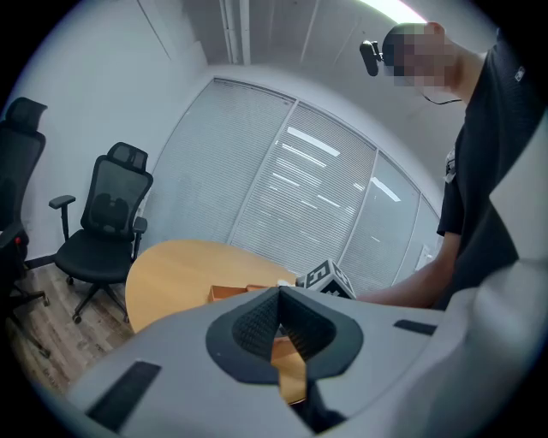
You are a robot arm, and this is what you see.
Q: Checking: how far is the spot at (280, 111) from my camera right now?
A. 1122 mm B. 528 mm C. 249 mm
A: A.
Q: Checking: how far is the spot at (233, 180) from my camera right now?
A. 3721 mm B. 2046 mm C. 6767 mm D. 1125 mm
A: D.
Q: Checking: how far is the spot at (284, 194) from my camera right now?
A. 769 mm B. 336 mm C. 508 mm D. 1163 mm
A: D.
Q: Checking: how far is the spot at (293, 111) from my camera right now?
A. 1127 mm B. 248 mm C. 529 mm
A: A.
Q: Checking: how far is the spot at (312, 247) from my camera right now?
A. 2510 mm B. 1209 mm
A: B.
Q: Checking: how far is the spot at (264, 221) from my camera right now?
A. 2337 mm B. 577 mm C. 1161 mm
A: C.
